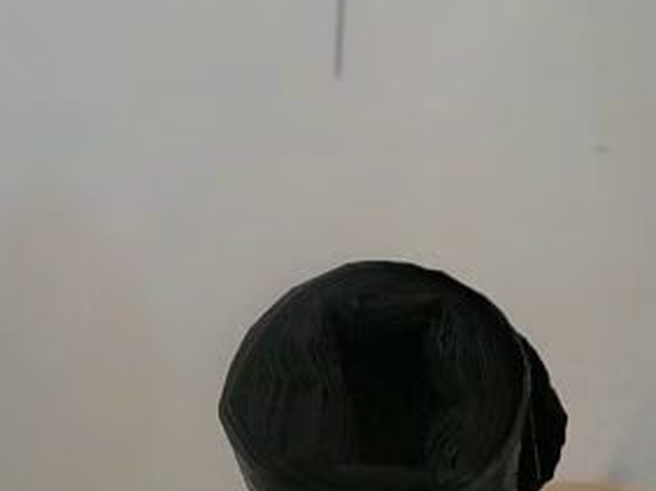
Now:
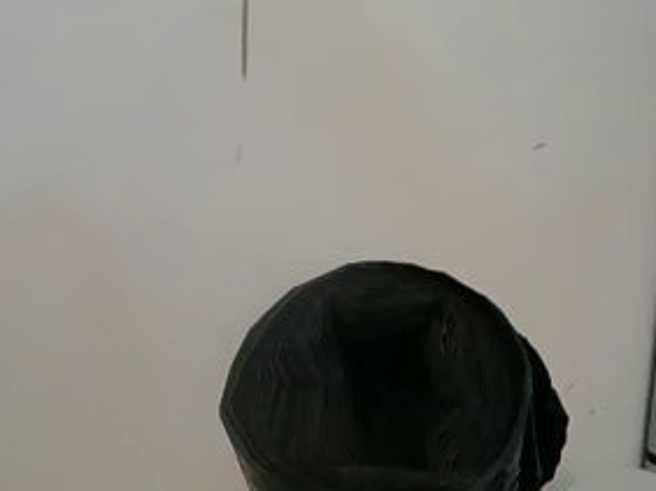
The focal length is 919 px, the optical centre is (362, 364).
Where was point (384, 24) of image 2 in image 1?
[465, 30]
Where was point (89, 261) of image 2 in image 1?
[199, 244]
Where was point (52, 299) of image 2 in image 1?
[166, 277]
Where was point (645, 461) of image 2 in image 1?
out of view
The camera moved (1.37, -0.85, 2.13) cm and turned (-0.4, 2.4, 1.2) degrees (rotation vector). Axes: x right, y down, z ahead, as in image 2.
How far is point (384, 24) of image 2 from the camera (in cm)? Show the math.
In image 1: (465, 30)
Lens distortion: small
Corrected for the turn = (465, 30) rotated by (0.4, -2.4, -1.2) degrees = (419, 22)
Shift in x = 419 - 384 = 35 px
Pixels from centre = 419 - 362 = 57 px
Depth = (focal length * move right - pixels from centre * move ahead) / shift = (919 * 1.37 - 57 * 2.13) / 35 = (1259.03 - 121.41) / 35 = 1137.62 / 35 = 32.5 cm
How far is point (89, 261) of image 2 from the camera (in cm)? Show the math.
In image 1: (199, 244)
Lens distortion: small
Corrected for the turn = (199, 244) rotated by (0.4, -2.4, -1.2) degrees = (156, 240)
Shift in x = 156 - 89 = 67 px
Pixels from centre = 156 - 362 = -206 px
Depth = (focal length * move right - pixels from centre * move ahead) / shift = (919 * 1.37 - (-206) * 2.13) / 67 = (1259.03 - (-438.78)) / 67 = 1697.81 / 67 = 25.3 cm
